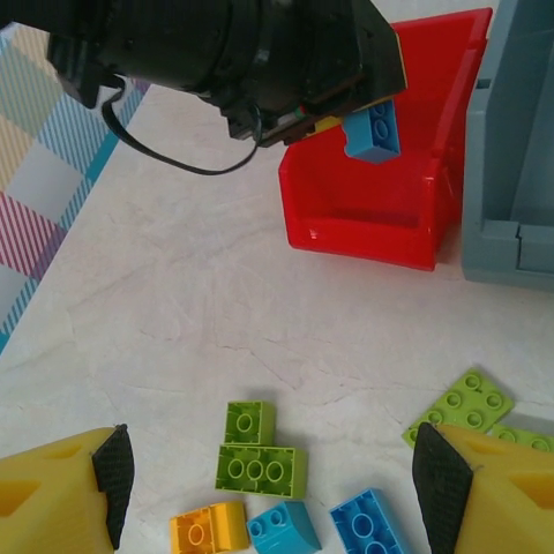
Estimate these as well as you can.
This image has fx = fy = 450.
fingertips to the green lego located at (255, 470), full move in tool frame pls In the end effector's own frame, reaching the green lego located at (255, 470) takes a move of 0.009 m left, 0.193 m down and 0.161 m forward.
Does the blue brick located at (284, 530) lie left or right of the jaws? In the photo, the blue brick located at (284, 530) is found to the right of the gripper.
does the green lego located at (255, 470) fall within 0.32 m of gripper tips yes
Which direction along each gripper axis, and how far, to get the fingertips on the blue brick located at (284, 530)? The fingertips will meet the blue brick located at (284, 530) after a gripper-frame move of 0.010 m right, 0.194 m down and 0.116 m forward.
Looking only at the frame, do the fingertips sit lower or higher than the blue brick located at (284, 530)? The fingertips are higher in the frame.
